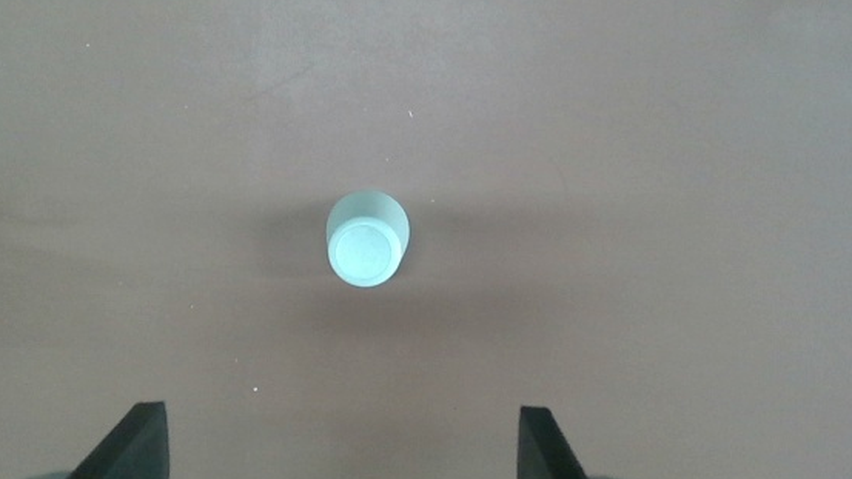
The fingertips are 38 centimeters off the tabletop.
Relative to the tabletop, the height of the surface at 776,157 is 0 centimeters.
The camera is 53 centimeters above the tabletop.
